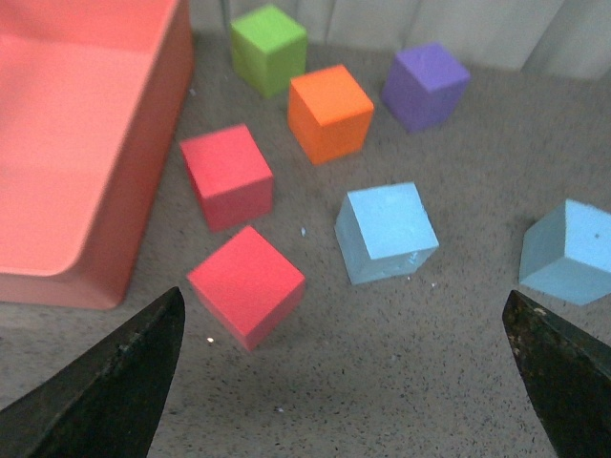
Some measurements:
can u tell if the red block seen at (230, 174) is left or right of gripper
Left!
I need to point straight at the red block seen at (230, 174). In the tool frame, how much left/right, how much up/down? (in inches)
It's 2.7 in left and 1.7 in down in the gripper's frame.
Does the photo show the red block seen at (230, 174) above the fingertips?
Yes.
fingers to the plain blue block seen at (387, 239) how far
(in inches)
Close to 7.8 in.
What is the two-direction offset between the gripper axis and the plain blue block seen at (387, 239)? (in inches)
It's 2.1 in right and 3.2 in down.
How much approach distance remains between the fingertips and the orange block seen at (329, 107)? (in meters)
About 0.285 m.
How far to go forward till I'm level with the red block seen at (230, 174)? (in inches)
It's 8.2 in.
